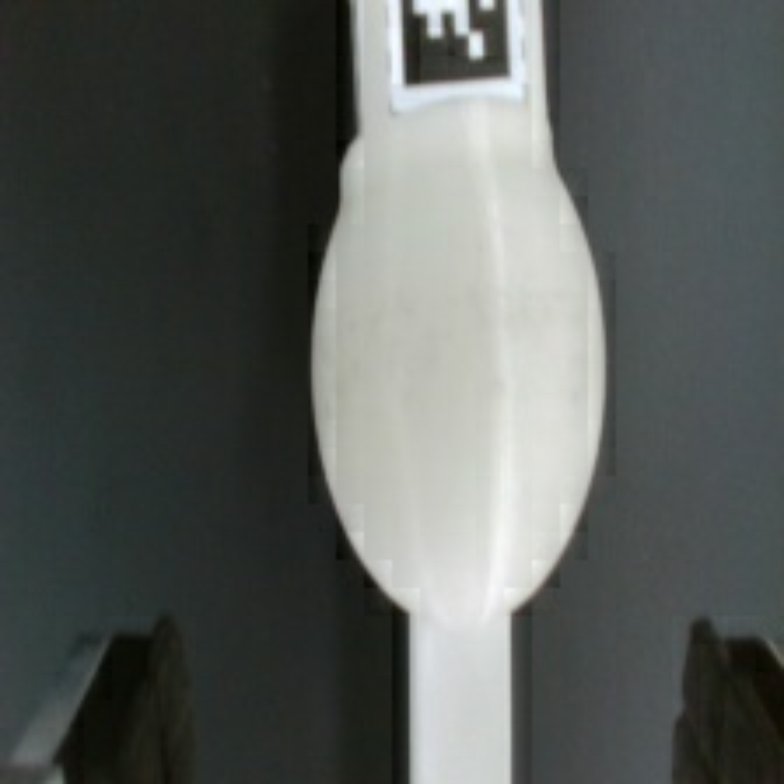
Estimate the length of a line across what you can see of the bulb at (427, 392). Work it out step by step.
Actual size ≈ 5.4 cm
Edge pixels: (313, 392), (603, 392)
Size in the image = 603 - 313 = 290 px
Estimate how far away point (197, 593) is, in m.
0.149
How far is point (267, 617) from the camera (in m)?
0.150
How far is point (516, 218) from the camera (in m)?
0.094
